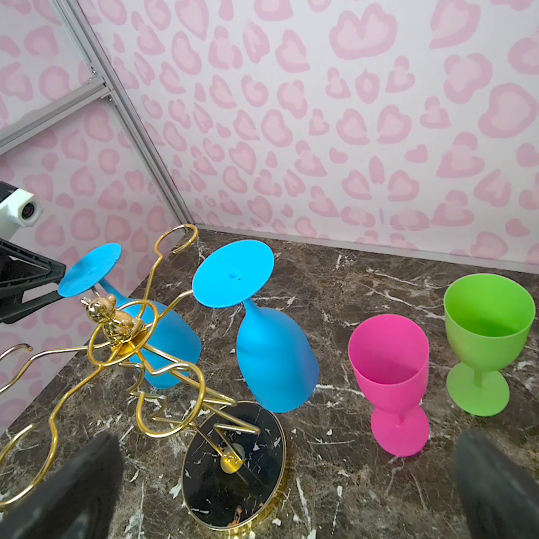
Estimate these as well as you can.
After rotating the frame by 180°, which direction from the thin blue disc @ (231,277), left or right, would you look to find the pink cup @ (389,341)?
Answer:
left
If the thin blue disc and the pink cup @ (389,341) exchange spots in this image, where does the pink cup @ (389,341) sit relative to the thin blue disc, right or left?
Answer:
left
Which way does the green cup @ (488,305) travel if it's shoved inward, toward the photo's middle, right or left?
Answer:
left
